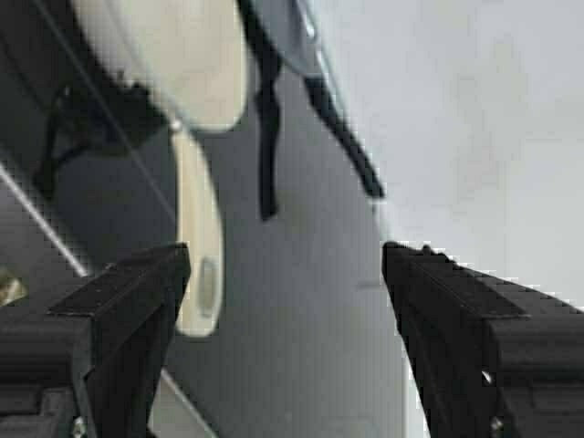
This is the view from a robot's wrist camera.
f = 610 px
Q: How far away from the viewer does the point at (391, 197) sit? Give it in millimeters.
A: 1004
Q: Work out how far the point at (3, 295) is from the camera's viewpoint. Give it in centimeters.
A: 27.5
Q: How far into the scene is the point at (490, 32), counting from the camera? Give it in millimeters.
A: 833
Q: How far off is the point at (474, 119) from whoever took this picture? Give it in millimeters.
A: 907
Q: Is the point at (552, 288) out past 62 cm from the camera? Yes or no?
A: Yes.
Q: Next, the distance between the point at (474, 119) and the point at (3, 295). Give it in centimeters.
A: 77.5
